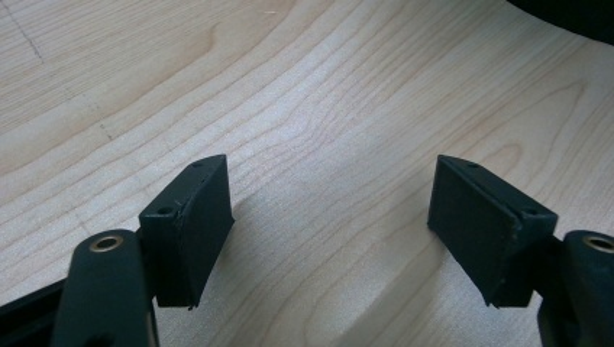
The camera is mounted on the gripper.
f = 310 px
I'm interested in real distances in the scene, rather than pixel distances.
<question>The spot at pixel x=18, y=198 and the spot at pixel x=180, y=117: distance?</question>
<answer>roughly 6.1 centimetres</answer>
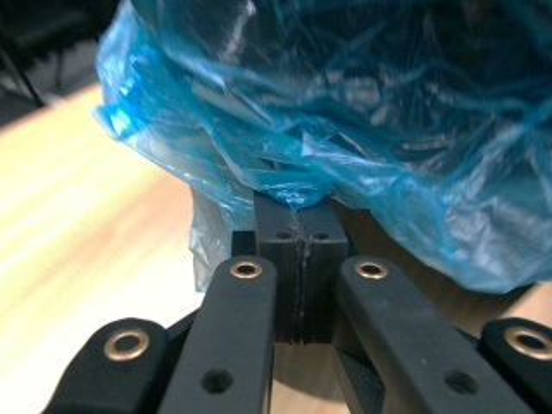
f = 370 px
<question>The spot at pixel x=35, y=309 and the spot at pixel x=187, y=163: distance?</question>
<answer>roughly 22.8 centimetres</answer>
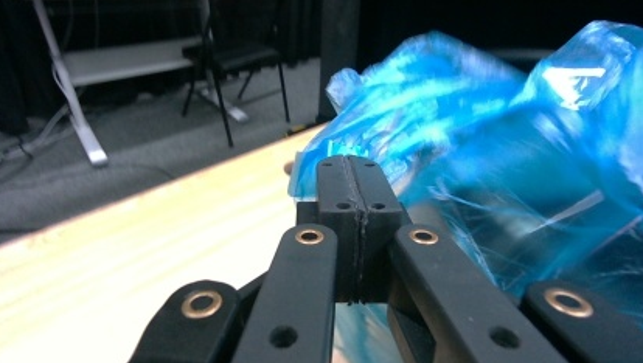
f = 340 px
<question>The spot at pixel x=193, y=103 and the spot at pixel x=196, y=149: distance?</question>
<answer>roughly 54.4 centimetres</answer>
